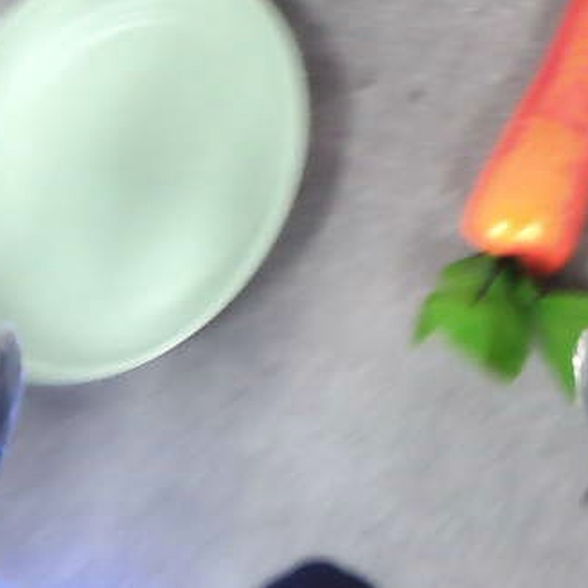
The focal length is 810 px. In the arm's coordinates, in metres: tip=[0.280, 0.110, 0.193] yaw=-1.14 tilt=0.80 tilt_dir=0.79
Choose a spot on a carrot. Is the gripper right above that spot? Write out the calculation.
Carrot: pixel (560, 119)
Where the gripper would land: (471, 442)
Offset right in the picture ≈ 0.044 m
Offset up in the picture ≈ 0.105 m
Picture right, in the arm's axes = (cos(yaw), sin(yaw)) = (cos(-1.14), sin(-1.14)) = (0.418, -0.909)
Picture up, in the arm's axes = (-sin(yaw), cos(yaw)) = (0.909, 0.418)
Move = offset right × picture right + offset up × picture up = 0.044 × (0.418, -0.909) + 0.105 × (0.909, 0.418) = (0.114, 0.004) m
New position = tip + move = (0.280, 0.110) + (0.114, 0.004) = (0.394, 0.114) m
Distance to move = √(0.114² + 0.004²) = 0.114 m
Lined up (within 0.02 m)? 0.114 ≥ 0.02, so no
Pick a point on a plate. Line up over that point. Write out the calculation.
Plate: pixel (112, 157)
Where the gripper would land: (471, 442)
Offset right in the picture ≈ -0.161 m
Offset up in the picture ≈ 0.133 m
Picture right, in the arm's axes = (cos(yaw), sin(yaw)) = (cos(-1.14), sin(-1.14)) = (0.418, -0.909)
Picture up, in the arm's axes = (-sin(yaw), cos(yaw)) = (0.909, 0.418)
Move = offset right × picture right + offset up × picture up = -0.161 × (0.418, -0.909) + 0.133 × (0.909, 0.418) = (0.054, 0.202) m
New position = tip + move = (0.280, 0.110) + (0.054, 0.202) = (0.334, 0.312) m
Distance to move = √(0.054² + 0.202²) = 0.209 m
Lined up already (within 0.02 m)? 0.209 ≥ 0.02, so no
